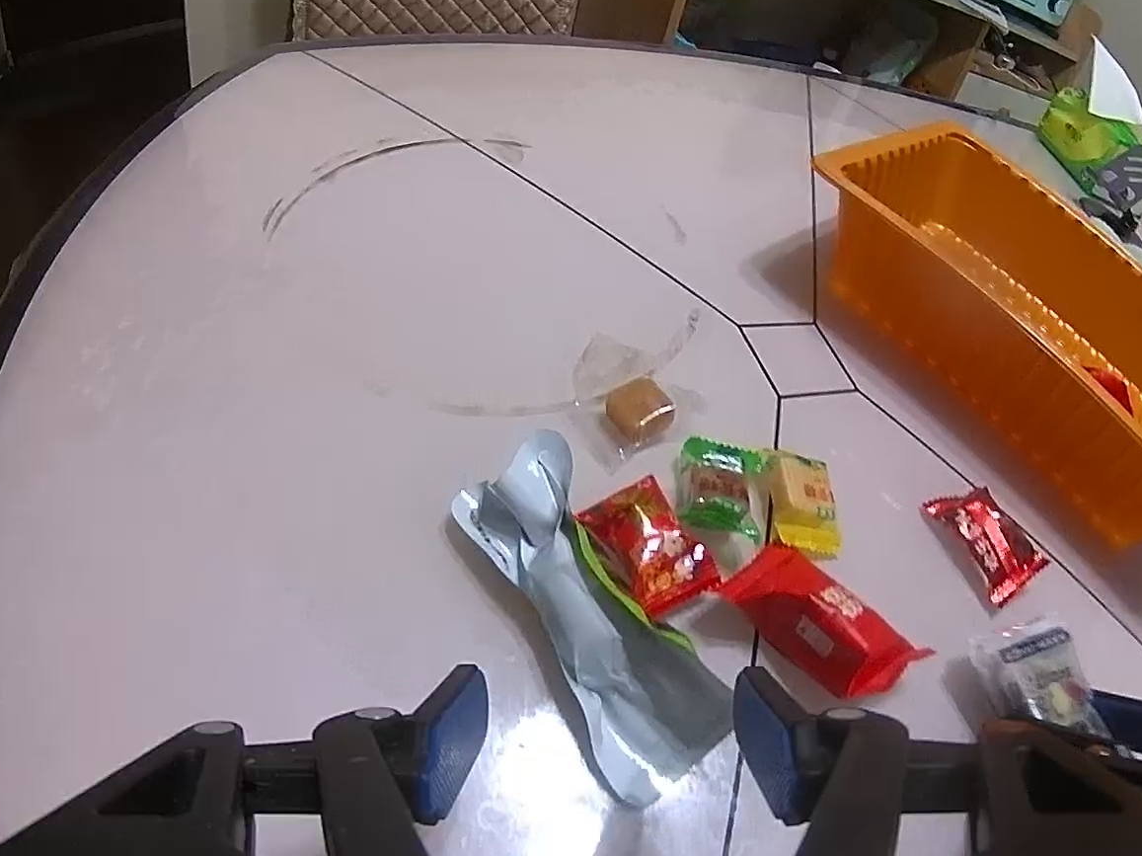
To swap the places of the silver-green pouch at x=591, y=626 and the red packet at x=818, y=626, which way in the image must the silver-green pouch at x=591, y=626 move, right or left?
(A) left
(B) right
(B) right
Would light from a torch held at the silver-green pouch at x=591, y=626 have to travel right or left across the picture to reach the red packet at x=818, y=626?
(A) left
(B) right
(B) right
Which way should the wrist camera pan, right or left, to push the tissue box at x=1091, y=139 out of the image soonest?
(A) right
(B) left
(B) left
